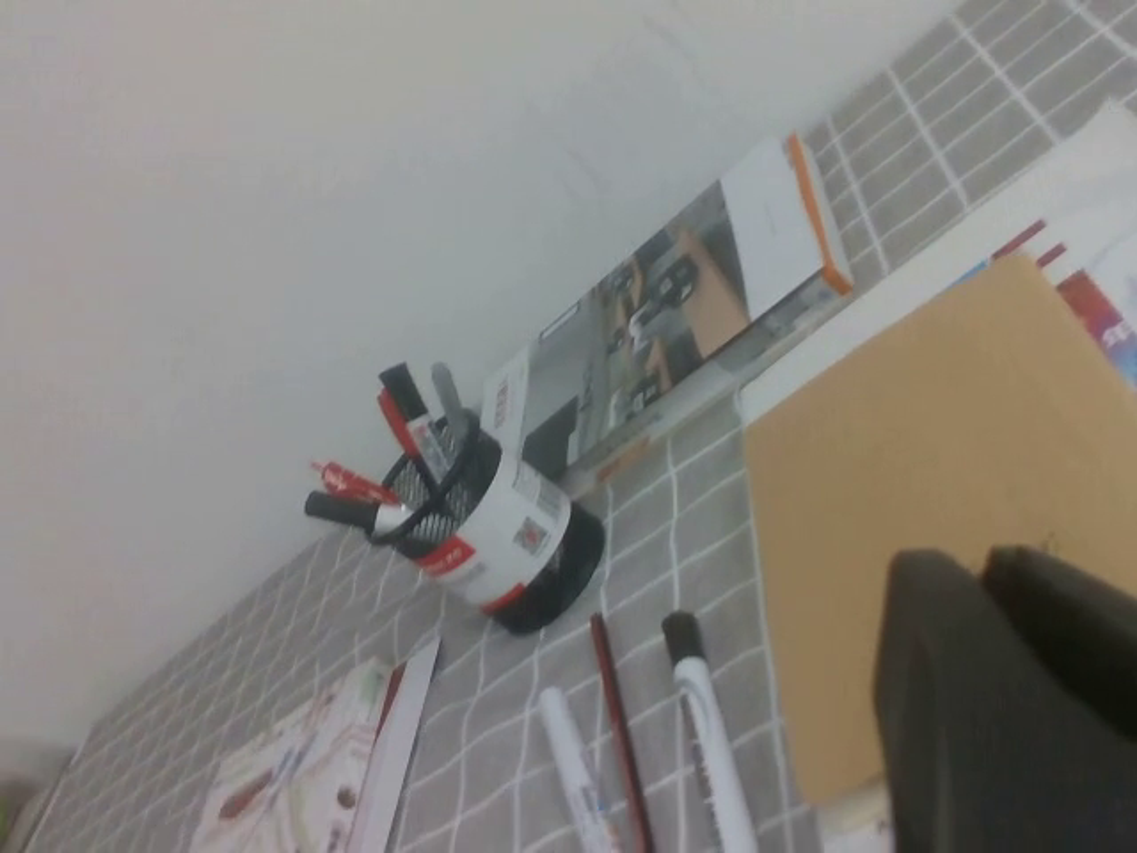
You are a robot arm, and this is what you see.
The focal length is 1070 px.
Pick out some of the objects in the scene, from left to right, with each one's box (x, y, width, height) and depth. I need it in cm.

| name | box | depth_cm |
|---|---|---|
| black marker | [304, 490, 108, 47] | 54.7 |
| black mesh pen holder | [373, 412, 231, 222] | 53.8 |
| cardboard product box | [481, 137, 372, 346] | 61.8 |
| white marker | [538, 688, 82, 165] | 48.4 |
| dark red pencil | [590, 613, 66, 240] | 42.3 |
| white marker | [663, 611, 96, 242] | 42.4 |
| brown cardboard sheet | [746, 258, 391, 547] | 37.6 |

